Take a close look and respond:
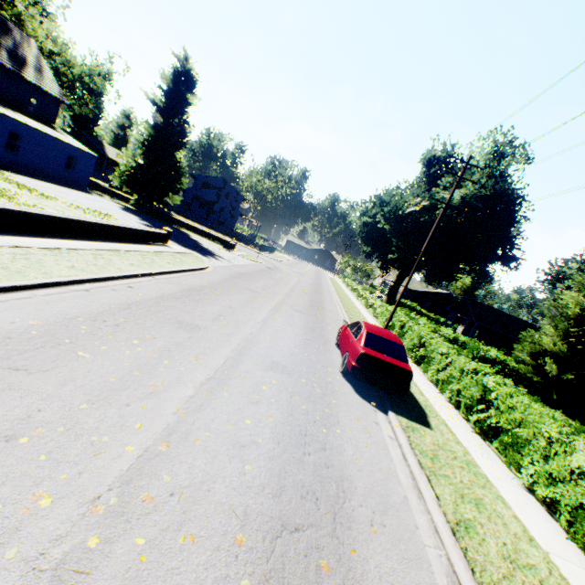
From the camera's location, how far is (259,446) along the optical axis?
459 cm

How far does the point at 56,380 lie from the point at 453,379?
11848mm

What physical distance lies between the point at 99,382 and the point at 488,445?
9894 mm

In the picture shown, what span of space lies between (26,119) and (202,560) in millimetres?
32978

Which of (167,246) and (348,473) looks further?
(167,246)

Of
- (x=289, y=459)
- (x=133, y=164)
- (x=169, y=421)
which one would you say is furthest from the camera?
(x=133, y=164)

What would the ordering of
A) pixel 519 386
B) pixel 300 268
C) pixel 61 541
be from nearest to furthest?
1. pixel 61 541
2. pixel 519 386
3. pixel 300 268

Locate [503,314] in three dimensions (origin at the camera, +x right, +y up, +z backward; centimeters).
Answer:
(2456, -261, -3409)

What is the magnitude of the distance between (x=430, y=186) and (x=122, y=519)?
40.8 meters

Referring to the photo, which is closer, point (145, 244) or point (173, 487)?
point (173, 487)

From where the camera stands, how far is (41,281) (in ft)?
21.5

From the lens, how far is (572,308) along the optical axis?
19.7 m

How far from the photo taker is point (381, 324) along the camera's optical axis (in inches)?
907

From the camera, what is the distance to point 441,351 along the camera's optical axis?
42.4 feet

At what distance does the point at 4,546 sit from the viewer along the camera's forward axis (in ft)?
7.61

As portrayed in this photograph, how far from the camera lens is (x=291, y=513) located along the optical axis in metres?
3.69

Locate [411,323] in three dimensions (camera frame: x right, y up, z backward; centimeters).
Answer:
(722, -185, -1770)

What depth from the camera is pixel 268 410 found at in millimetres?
5625

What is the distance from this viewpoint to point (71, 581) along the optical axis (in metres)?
2.29

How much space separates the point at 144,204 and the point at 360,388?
31646mm

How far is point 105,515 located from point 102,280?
714 centimetres

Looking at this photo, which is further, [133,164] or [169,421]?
[133,164]

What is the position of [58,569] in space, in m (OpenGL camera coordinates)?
(-1.86, -2.20, -2.32)
